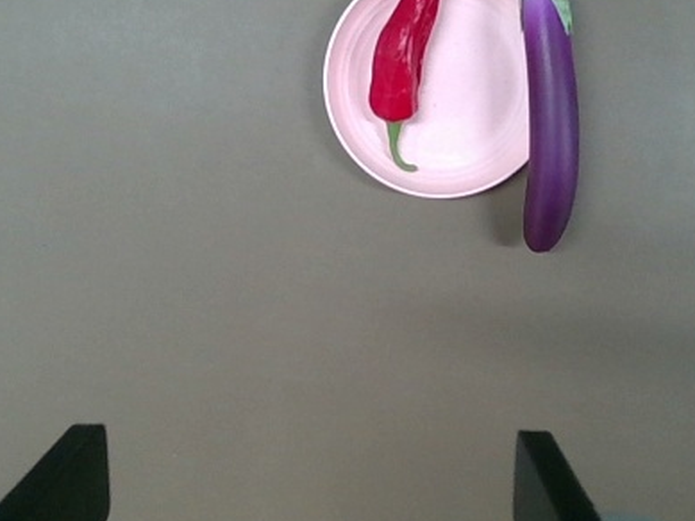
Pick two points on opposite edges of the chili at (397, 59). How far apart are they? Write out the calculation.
True size ≈ 4.1 cm
Opposite edges: (373, 56), (423, 63)
Size in pixels = √((423 − 373)² + (63 − 56)²) = 50 px
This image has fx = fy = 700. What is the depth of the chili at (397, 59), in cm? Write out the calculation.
Depth = focal length × true size / size in pixels = 700 × 4.1 / 50 = 57.4 cm
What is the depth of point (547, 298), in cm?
62.4
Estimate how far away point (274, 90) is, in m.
0.613
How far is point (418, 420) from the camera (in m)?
0.643
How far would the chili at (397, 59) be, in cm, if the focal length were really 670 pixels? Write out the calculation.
Depth = focal length × true size / size in pixels = 670 × 4.1 / 50 = 54.9 cm
